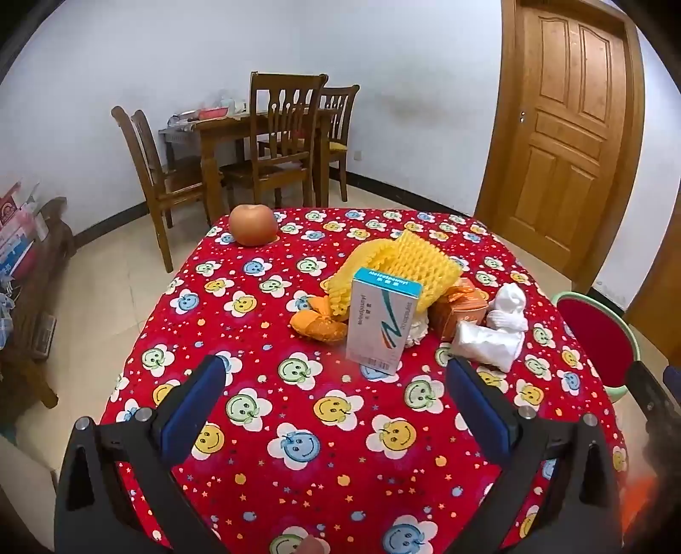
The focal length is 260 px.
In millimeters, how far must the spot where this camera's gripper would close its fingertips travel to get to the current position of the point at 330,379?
99

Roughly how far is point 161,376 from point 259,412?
4.19 inches

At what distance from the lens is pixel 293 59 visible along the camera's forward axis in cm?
186.1

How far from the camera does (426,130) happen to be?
5.093 feet

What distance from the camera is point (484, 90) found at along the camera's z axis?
1.10 meters

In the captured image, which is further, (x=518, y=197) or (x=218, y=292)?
(x=518, y=197)

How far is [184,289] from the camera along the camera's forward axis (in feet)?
0.96

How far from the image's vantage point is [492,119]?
3.861 feet

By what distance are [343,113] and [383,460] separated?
6.568 feet

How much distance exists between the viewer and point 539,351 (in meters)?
0.23

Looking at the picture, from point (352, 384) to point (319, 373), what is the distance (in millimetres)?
31

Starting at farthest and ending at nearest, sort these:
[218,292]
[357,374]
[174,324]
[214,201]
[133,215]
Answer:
[133,215], [214,201], [218,292], [174,324], [357,374]

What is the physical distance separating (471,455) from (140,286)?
1.55m

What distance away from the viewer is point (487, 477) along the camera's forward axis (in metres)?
0.14

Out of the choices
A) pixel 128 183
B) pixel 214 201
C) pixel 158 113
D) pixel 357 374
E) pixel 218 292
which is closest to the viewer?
pixel 357 374

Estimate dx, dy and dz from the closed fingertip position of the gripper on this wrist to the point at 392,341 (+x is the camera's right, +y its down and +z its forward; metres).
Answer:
(0.044, 0.013, 0.070)

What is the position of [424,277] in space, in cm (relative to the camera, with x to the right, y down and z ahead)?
(7.4, -0.4, 21.3)

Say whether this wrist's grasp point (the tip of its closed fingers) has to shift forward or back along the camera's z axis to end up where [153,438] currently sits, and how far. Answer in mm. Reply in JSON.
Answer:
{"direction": "back", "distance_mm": 79}

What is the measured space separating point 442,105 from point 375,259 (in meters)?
1.76

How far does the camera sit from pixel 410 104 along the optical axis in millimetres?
1523

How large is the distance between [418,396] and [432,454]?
0.176ft

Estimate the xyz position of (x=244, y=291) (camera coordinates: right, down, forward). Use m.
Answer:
(-0.112, 0.011, 0.301)

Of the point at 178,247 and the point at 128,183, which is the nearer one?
the point at 178,247

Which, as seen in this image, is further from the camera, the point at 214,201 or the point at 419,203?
the point at 419,203

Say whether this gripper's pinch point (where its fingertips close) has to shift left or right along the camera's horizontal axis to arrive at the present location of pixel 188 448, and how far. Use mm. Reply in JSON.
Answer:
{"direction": "left", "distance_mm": 49}

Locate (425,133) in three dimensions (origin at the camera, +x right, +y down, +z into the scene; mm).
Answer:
(629, -1053, 1573)

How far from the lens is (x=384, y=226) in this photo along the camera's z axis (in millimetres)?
449
